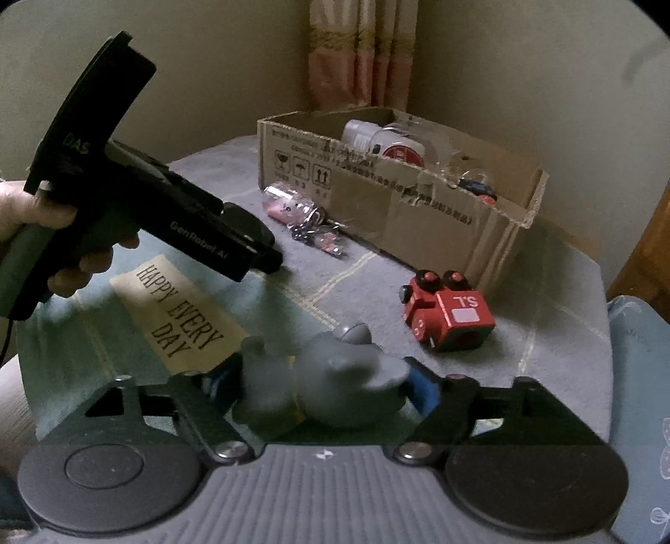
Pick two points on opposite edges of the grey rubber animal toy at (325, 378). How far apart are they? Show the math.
True size ≈ 6.4 cm
Edge pixels: (242, 391), (408, 366)
Size in the image = √((408 − 242)² + (391 − 366)²) = 168 px
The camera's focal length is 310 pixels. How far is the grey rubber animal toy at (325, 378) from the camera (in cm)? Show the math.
Depth = focal length × true size / size in the image = 310 × 6.4 / 168 = 11.8 cm
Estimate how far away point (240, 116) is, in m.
0.612
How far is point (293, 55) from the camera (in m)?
0.591
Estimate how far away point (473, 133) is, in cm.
72.8
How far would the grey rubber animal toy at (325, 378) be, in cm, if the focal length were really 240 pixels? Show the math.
Depth = focal length × true size / size in the image = 240 × 6.4 / 168 = 9.1 cm
